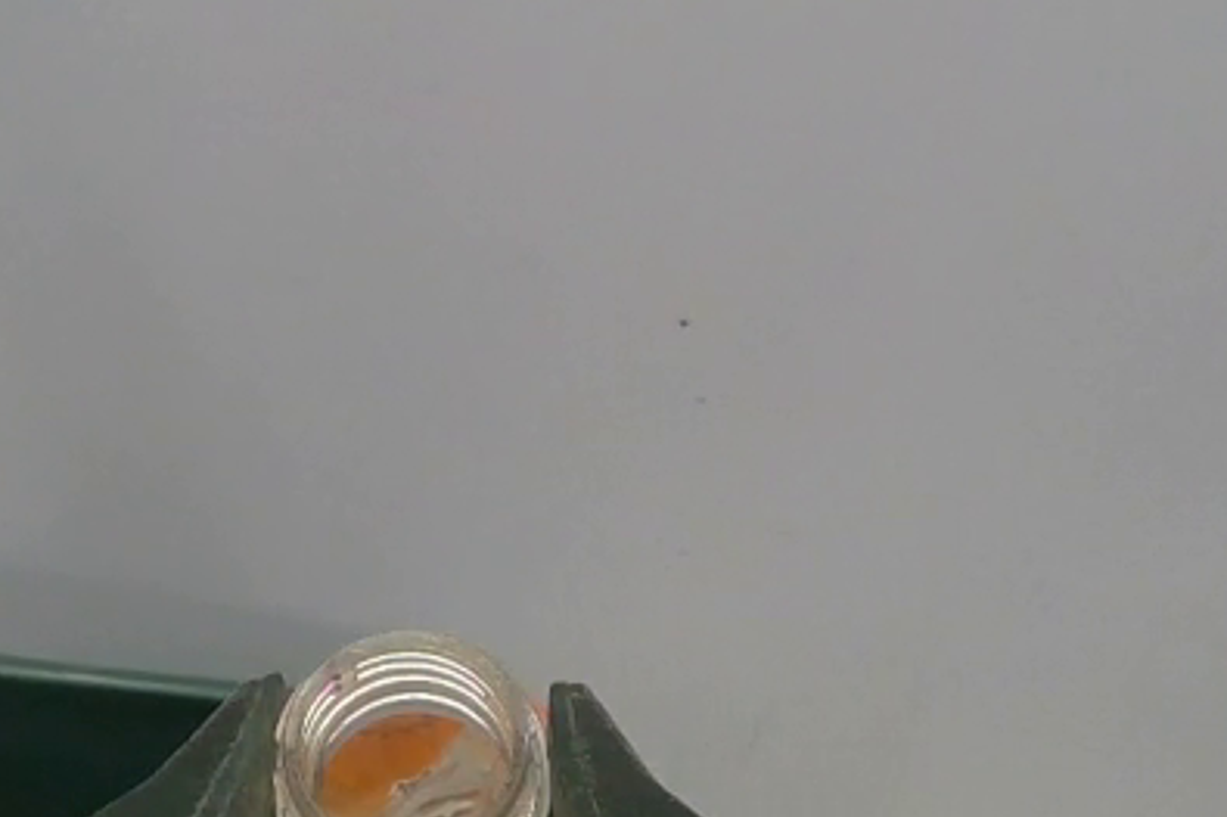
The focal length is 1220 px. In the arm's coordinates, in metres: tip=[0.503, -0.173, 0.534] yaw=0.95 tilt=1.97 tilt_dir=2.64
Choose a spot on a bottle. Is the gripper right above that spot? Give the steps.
Bottle: at (414, 753)
Going straight down, the gripper lands at: (421, 713)
Gap right in the image: about 0.000 m
Gap up in the image: about -0.005 m
Image right, in the arm's axes = (cos(yaw), sin(yaw)) = (cos(0.95), sin(0.95)) = (0.582, 0.813)
Image up, in the arm's axes = (-sin(yaw), cos(yaw)) = (-0.813, 0.582)
Move = gap right * image right + gap up * image up = 0.000 * (0.582, 0.813) + (-0.005) * (-0.813, 0.582) = (0.004, -0.003) m
Goal = tip + move = (0.503, -0.173) + (0.004, -0.003) = (0.507, -0.176) m
Length of the move = sqrt(0.004^2 + (-0.003)^2) = 0.005 m
Lined up (within 0.02 m)? 0.005 < 0.02, so yes
